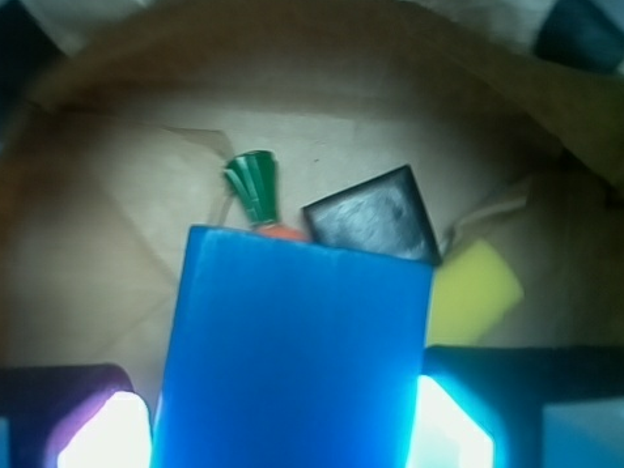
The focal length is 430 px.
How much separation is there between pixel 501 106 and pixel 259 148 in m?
0.111

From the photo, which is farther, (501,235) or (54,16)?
(501,235)

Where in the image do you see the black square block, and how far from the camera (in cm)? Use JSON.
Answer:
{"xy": [373, 217], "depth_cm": 18.8}

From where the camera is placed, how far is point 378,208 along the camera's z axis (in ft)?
0.619

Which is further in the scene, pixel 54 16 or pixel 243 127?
pixel 243 127

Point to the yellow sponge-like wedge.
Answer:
(474, 289)

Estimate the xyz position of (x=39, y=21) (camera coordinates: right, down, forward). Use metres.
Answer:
(-0.063, -0.050, 0.091)

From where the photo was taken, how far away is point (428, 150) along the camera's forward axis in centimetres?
20.4

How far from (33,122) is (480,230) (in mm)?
214

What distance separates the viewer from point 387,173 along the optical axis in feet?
0.643

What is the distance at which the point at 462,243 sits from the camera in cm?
20.0

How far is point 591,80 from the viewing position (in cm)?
11.1

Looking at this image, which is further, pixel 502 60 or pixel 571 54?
pixel 502 60

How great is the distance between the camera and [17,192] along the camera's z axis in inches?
7.24

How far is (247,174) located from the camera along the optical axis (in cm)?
19.2

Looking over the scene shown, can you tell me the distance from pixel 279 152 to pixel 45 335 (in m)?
0.138

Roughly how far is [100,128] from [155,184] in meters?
0.037

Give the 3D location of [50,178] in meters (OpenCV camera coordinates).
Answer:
(-0.121, -0.026, 0.186)

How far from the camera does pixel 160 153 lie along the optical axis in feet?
0.629
